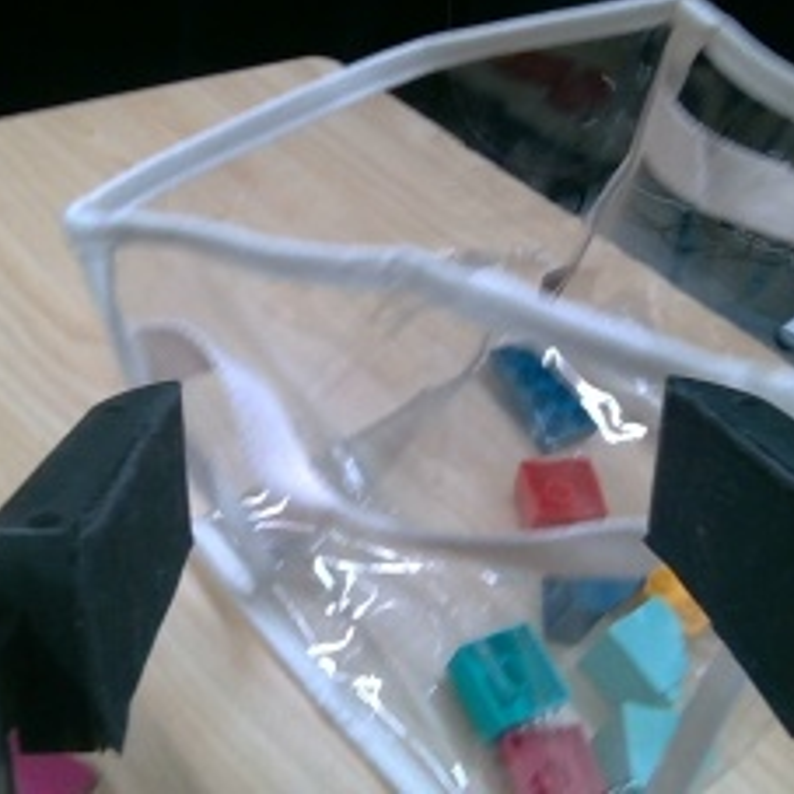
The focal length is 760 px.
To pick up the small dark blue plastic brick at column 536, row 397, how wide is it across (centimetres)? Around 3.0 centimetres, I'd say.
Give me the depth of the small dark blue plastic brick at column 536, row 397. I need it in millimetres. 395 millimetres, roughly.
